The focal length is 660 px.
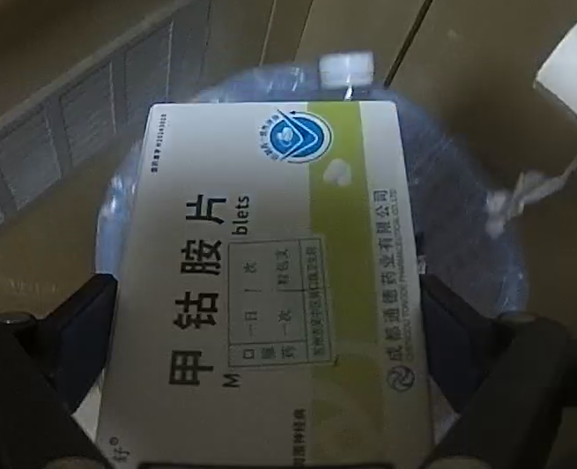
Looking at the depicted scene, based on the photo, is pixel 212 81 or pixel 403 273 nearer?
pixel 403 273

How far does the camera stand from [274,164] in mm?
155

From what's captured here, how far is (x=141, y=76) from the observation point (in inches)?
11.72

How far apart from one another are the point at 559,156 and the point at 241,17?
0.190 meters

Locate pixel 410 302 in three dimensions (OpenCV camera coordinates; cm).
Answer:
(2.5, 1.5, 13.7)

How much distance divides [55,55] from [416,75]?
223 mm

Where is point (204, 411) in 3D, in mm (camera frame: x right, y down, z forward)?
(-16, 35, 125)

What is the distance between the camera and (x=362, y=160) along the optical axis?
15.6 centimetres

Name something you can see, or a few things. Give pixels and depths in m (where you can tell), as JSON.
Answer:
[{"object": "bag-lined trash bin", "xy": [488, 240]}, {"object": "medicine box", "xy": [268, 266], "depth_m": 0.141}]

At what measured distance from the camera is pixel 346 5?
0.377 meters

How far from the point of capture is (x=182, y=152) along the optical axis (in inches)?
6.18

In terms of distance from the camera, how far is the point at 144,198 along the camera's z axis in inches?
5.91

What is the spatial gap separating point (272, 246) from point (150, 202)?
1.20 inches

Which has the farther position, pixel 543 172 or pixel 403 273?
pixel 543 172

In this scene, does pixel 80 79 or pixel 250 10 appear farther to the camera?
pixel 250 10

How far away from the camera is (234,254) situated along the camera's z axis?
14.3 cm

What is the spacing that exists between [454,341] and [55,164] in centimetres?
23.0

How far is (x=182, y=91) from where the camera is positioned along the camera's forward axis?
0.344 meters
